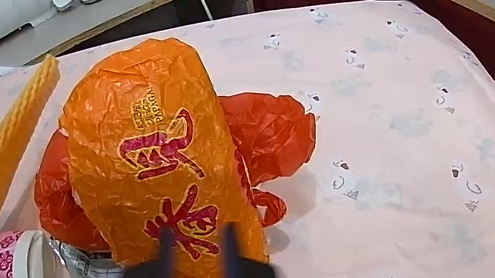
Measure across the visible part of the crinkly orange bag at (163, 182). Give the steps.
Physical size ~ 6.6 cm
Edge pixels: (84, 211), (237, 156)
Apparent size = sqrt((237 - 84)**2 + (211 - 156)**2) = 163 px
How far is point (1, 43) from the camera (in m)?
0.636
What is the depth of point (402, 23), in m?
0.336
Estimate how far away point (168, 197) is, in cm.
13.3
